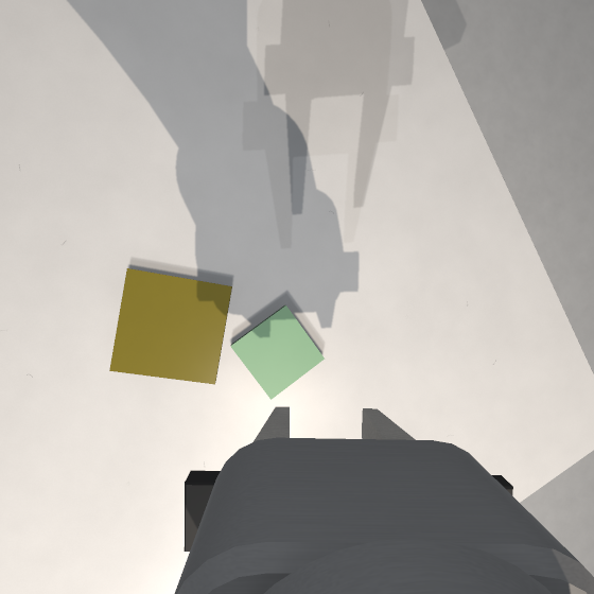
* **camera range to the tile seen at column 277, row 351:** 8 in
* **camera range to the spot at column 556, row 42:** 42 in
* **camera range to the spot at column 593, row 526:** 45 in
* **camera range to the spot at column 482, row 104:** 41 in
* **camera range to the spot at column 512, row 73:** 41 in
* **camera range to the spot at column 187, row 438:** 8 in
